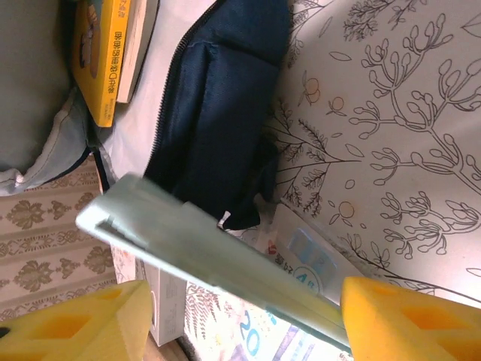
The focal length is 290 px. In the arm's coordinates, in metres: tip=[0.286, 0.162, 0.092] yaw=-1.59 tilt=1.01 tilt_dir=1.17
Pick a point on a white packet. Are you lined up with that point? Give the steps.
White packet: pixel (251, 330)
Where the gripper would land if lowered straight down: (384, 241)
Offset right in the picture ≈ -0.106 m
Offset up in the picture ≈ -0.101 m
Picture right, in the arm's axes = (cos(yaw), sin(yaw)) = (cos(-1.59), sin(-1.59)) = (-0.019, -1.000)
Picture up, in the arm's axes = (-sin(yaw), cos(yaw)) = (1.000, -0.019)
Move = offset right × picture right + offset up × picture up = -0.106 × (-0.019, -1.000) + (-0.101) × (1.000, -0.019) = (-0.099, 0.108) m
Target = tip + move = (0.286, 0.162) + (-0.099, 0.108) = (0.187, 0.270) m
Length of the move = √((-0.099)² + 0.108²) = 0.147 m
Lined up (within 0.02 m)? 0.147 ≥ 0.02, so no
